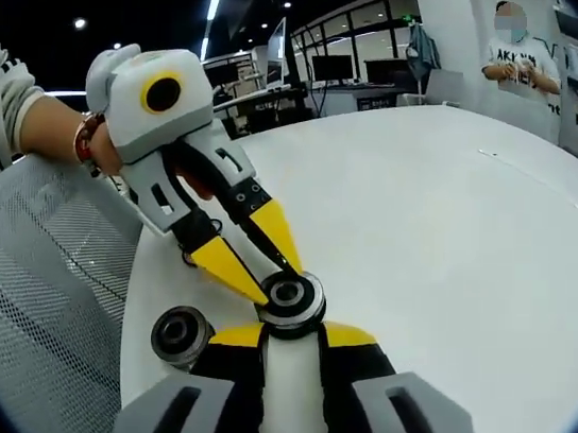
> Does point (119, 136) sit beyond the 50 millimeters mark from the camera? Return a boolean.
true
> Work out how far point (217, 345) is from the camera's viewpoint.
7.9 centimeters
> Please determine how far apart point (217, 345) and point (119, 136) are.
13.1 centimeters
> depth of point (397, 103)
191.5 centimeters
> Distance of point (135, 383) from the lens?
9.0 centimeters
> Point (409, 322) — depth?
10.9 centimeters
